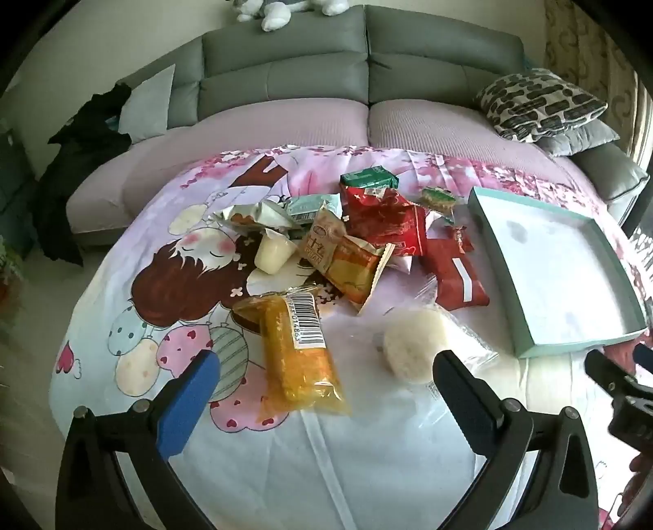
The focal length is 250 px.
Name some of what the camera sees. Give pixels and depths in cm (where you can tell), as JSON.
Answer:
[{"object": "barcode", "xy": [307, 322], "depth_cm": 17.0}, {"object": "green pack", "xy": [369, 177], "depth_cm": 31.9}, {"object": "pale jelly cup", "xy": [273, 253], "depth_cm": 24.4}, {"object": "orange pack", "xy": [353, 267], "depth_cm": 20.9}, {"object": "grey sofa", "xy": [363, 65]}]

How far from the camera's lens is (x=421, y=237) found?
0.206 metres

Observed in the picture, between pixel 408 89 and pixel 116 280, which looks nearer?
pixel 116 280

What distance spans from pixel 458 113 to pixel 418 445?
86.9 centimetres

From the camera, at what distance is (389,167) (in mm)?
370

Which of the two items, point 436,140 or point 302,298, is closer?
point 302,298

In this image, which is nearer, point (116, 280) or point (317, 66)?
point (116, 280)

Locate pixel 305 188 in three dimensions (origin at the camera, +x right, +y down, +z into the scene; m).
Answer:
(-0.029, -0.131, 0.339)

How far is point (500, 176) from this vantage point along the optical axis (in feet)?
1.174

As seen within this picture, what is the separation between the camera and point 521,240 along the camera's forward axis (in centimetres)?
25.6

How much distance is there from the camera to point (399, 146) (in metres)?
0.478

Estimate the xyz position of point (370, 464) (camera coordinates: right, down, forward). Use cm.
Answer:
(3.2, 13.1, 14.1)

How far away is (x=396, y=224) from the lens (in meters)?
0.185

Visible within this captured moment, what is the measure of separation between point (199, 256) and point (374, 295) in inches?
8.08

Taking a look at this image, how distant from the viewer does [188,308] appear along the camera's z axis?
0.231 meters

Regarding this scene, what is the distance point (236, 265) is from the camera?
267 millimetres

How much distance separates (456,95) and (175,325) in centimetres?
113.3

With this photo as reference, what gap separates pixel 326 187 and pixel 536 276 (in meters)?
0.305
